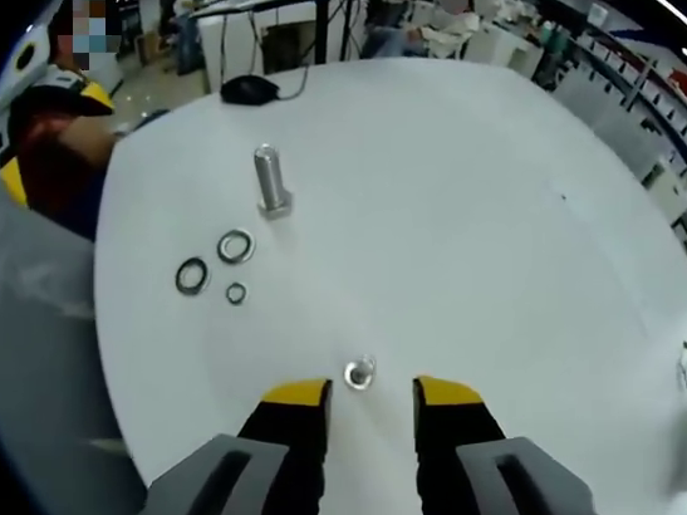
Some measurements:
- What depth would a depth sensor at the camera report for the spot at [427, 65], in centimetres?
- 49.9 centimetres
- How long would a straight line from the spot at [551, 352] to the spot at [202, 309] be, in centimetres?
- 31.1 centimetres
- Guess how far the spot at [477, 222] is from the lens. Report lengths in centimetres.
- 25.0 centimetres
